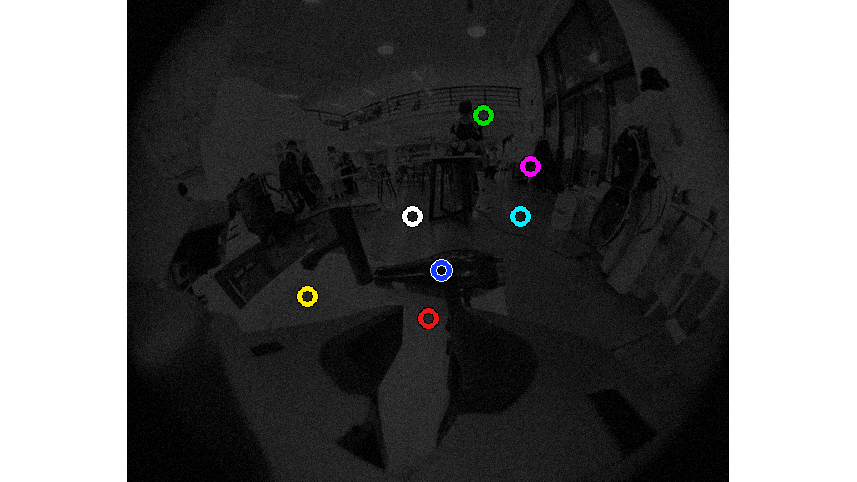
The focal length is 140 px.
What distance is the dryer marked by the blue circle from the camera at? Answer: ~0.22 meters
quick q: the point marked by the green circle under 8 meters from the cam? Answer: yep
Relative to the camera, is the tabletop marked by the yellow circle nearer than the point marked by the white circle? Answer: yep
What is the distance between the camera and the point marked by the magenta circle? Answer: ~3.62 meters
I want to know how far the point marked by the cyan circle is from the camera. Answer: ~1.79 meters
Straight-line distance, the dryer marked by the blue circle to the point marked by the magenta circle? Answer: ~5.16 meters
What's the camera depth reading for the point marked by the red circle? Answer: ~0.22 meters
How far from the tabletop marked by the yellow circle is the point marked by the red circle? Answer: ~0.29 meters
